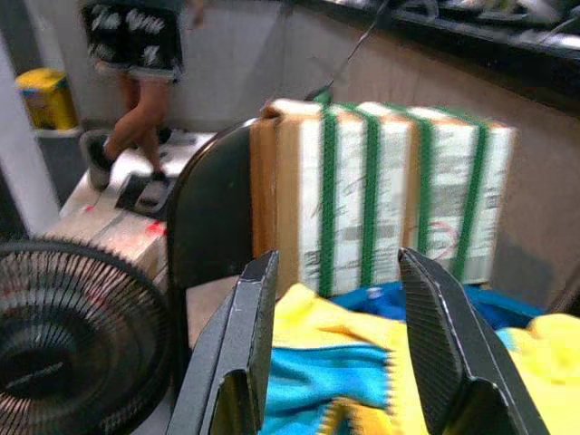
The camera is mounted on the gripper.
The image puts the spot at column 337, row 349 at a depth of 179 millimetres.
The image puts the spot at column 424, row 62 at a depth of 755 millimetres.
The image puts the spot at column 237, row 405 at a depth of 71 millimetres.
The image puts the spot at column 117, row 341 at a depth of 504 millimetres.
The image puts the spot at column 539, row 168 at a depth of 499 millimetres.
The image puts the spot at column 378, row 120 at a depth of 322 millimetres.
From the lens, the spot at column 22, row 407 is about 478 millimetres away.
Straight-line distance, the spot at column 424, row 62 to the spot at column 337, row 349: 730 millimetres.
